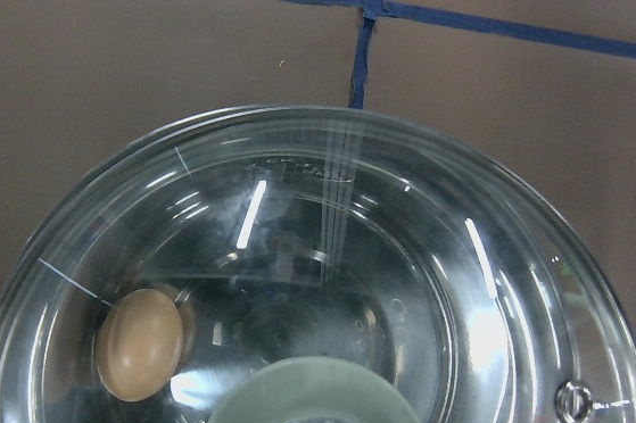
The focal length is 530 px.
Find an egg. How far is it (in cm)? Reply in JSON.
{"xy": [139, 341], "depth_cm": 26.5}
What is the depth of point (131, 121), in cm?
33.8
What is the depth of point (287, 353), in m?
0.307
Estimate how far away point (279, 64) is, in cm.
33.9
